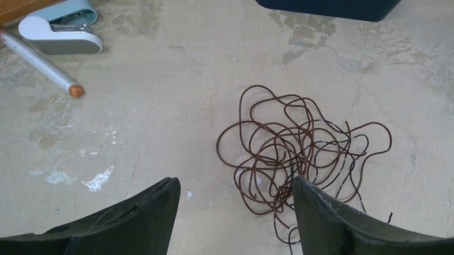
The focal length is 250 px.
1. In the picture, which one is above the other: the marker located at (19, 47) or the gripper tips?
the marker located at (19, 47)
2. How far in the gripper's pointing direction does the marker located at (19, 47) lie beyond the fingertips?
roughly 14.9 cm
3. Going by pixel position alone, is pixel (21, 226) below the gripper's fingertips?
yes
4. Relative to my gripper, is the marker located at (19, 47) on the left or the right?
left
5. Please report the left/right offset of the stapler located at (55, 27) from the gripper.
left: 18.1 cm
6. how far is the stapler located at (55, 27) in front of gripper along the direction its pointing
roughly 16.2 cm
